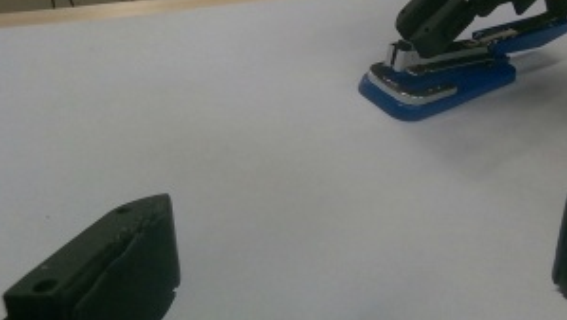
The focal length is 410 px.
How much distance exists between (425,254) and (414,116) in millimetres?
115

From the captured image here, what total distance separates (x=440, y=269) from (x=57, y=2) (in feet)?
4.597

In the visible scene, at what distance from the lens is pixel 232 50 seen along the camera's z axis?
1.111 ft

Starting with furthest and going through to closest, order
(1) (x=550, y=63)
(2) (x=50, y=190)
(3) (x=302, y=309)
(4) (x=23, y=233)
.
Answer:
(1) (x=550, y=63)
(2) (x=50, y=190)
(4) (x=23, y=233)
(3) (x=302, y=309)

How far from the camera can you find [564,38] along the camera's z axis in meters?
0.405

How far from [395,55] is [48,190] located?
213 millimetres

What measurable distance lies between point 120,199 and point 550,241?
0.214 metres

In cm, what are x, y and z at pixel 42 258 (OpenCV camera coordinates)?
(-9.8, 4.1, 17.5)

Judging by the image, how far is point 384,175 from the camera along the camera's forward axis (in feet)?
0.743

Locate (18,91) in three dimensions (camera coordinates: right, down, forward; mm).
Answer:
(-166, -42, 276)

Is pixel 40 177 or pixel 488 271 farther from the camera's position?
pixel 40 177

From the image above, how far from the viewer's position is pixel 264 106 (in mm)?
276

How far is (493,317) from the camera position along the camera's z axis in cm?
15.9

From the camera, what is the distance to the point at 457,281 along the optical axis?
17.2 cm

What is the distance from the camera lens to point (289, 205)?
206mm

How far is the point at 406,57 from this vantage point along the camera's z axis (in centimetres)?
26.7

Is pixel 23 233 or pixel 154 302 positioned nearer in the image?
pixel 154 302

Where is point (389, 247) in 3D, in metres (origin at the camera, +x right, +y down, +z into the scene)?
(0.050, 0.041, 0.186)

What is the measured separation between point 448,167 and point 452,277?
0.080 metres

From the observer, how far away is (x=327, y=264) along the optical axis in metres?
0.178

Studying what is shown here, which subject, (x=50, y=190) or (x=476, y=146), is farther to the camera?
(x=476, y=146)

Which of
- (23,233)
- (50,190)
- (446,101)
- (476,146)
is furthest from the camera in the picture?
(446,101)

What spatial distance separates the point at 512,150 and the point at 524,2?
0.321ft
